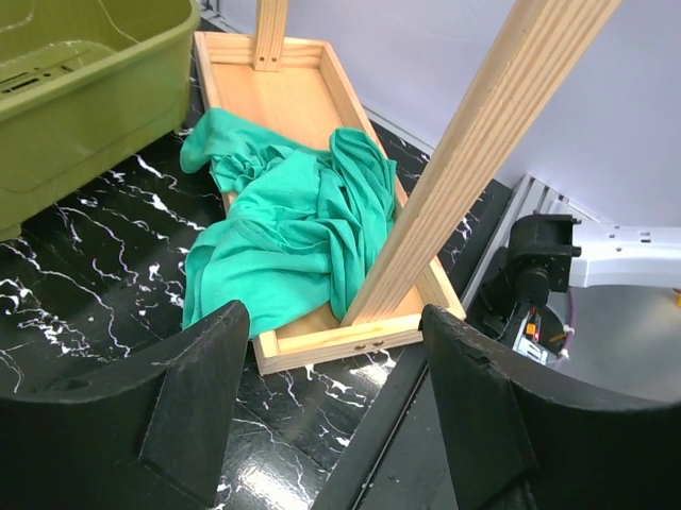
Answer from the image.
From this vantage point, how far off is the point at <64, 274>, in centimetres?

44.6

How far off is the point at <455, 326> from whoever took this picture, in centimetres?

11.9

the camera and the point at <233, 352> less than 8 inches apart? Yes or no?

yes

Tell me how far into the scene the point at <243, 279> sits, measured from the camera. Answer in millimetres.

420

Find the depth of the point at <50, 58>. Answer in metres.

0.597

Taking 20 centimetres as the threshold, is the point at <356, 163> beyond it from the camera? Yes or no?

yes

